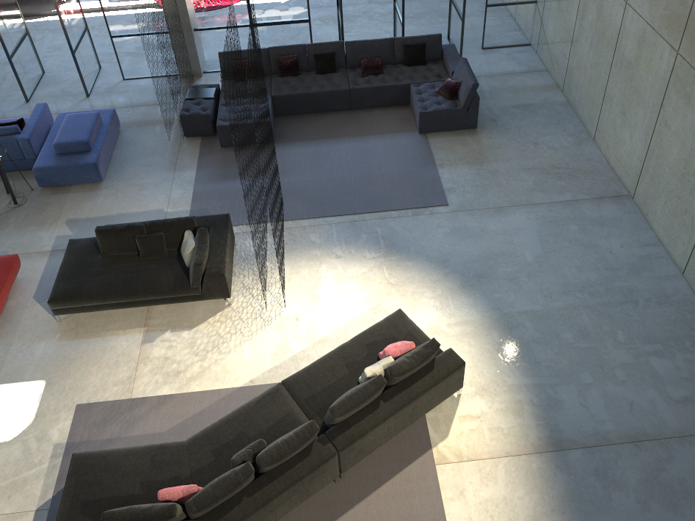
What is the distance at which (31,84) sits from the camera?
1153 centimetres

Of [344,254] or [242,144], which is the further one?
[344,254]

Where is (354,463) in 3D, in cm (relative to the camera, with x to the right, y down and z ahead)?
(7, 187, 633)

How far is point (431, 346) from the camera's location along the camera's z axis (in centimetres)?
646

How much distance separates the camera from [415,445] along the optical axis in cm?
660

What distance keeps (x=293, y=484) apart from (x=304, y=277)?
2892 mm

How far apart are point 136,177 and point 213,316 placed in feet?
10.4

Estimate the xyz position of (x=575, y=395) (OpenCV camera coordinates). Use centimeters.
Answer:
(236, 137, 689)

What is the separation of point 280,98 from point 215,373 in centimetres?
501

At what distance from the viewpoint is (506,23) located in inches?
458

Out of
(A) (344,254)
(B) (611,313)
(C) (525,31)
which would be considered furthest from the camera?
(C) (525,31)

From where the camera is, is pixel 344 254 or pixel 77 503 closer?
pixel 77 503

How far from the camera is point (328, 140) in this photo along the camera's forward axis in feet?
33.3

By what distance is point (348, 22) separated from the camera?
1302cm

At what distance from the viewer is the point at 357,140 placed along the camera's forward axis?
1010 cm

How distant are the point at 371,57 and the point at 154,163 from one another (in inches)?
159

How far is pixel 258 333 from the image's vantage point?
25.0 feet

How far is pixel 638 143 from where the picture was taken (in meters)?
8.46

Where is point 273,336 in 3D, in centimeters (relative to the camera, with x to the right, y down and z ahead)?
(-85, 86, 758)

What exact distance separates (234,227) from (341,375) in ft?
10.1

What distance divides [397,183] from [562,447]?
4272mm

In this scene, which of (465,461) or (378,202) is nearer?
(465,461)

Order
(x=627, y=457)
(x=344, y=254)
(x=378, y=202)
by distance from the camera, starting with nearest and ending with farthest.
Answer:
(x=627, y=457) → (x=344, y=254) → (x=378, y=202)
